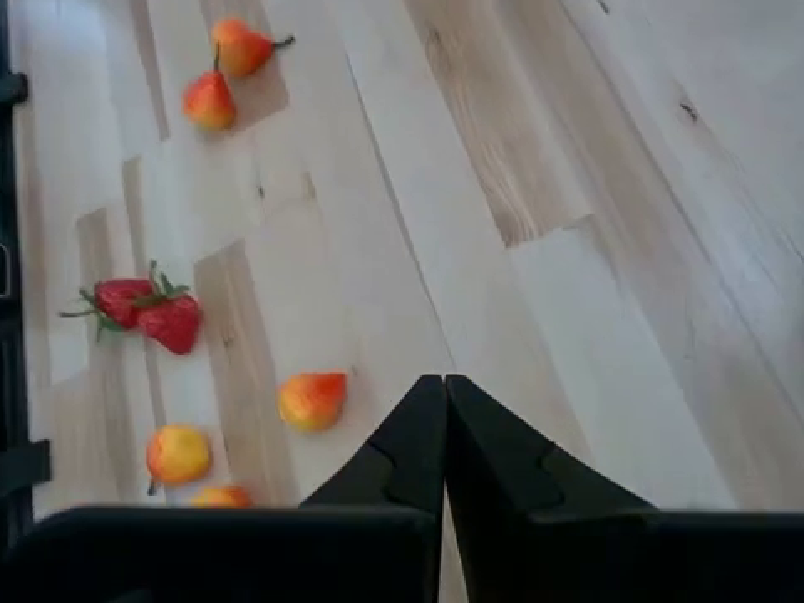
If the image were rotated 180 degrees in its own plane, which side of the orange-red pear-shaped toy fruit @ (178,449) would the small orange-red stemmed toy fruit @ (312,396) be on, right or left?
left
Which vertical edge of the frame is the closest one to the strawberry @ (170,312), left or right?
left
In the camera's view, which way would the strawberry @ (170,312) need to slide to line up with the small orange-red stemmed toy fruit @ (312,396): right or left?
right
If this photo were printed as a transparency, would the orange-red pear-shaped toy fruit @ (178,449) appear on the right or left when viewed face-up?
left
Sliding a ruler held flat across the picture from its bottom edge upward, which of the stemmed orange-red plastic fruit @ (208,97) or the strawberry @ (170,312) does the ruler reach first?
the strawberry
